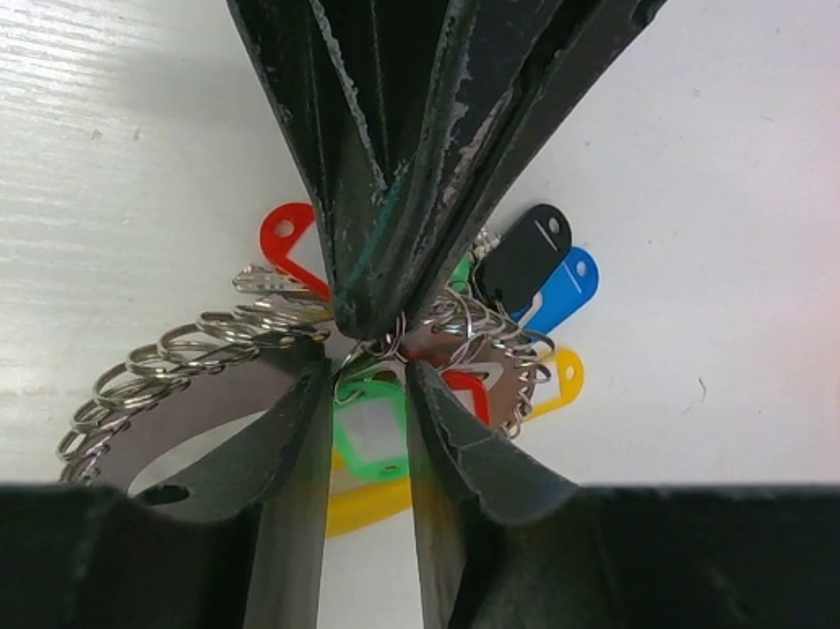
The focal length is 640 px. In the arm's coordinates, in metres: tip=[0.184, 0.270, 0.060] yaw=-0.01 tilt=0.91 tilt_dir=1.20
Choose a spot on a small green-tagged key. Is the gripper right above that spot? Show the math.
Small green-tagged key: pixel (374, 449)
Where the gripper would land: (346, 364)
Error right in the picture ≈ 0.023 m
Error up in the picture ≈ -0.034 m
Picture right, in the arm's axes = (cos(yaw), sin(yaw)) = (cos(-0.01), sin(-0.01)) = (1.000, -0.010)
Picture up, in the arm's axes = (-sin(yaw), cos(yaw)) = (0.010, 1.000)
Move = error right × picture right + error up × picture up = 0.023 × (1.000, -0.010) + (-0.034) × (0.010, 1.000) = (0.023, -0.034) m
Goal = tip + move = (0.184, 0.270) + (0.023, -0.034) = (0.207, 0.236) m
Length of the move = √(0.023² + (-0.034)²) = 0.041 m
Lined up (within 0.02 m)? 0.041 ≥ 0.02, so no
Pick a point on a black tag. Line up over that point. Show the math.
Black tag: pixel (533, 246)
Where the gripper would land: (346, 364)
Error right in the picture ≈ 0.083 m
Error up in the picture ≈ 0.032 m
Picture right, in the arm's axes = (cos(yaw), sin(yaw)) = (cos(-0.01), sin(-0.01)) = (1.000, -0.010)
Picture up, in the arm's axes = (-sin(yaw), cos(yaw)) = (0.010, 1.000)
Move = error right × picture right + error up × picture up = 0.083 × (1.000, -0.010) + 0.032 × (0.010, 1.000) = (0.083, 0.031) m
Goal = tip + move = (0.184, 0.270) + (0.083, 0.031) = (0.267, 0.301) m
Length of the move = √(0.083² + 0.031²) = 0.089 m
Lined up to begin with (within 0.02 m)? 0.089 ≥ 0.02, so no
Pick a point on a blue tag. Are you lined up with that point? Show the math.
Blue tag: pixel (574, 281)
Where the gripper would land: (346, 364)
Error right in the picture ≈ 0.104 m
Error up in the picture ≈ 0.020 m
Picture right, in the arm's axes = (cos(yaw), sin(yaw)) = (cos(-0.01), sin(-0.01)) = (1.000, -0.010)
Picture up, in the arm's axes = (-sin(yaw), cos(yaw)) = (0.010, 1.000)
Move = error right × picture right + error up × picture up = 0.104 × (1.000, -0.010) + 0.020 × (0.010, 1.000) = (0.104, 0.019) m
Goal = tip + move = (0.184, 0.270) + (0.104, 0.019) = (0.288, 0.289) m
Length of the move = √(0.104² + 0.019²) = 0.106 m
Lined up (within 0.02 m)? 0.106 ≥ 0.02, so no
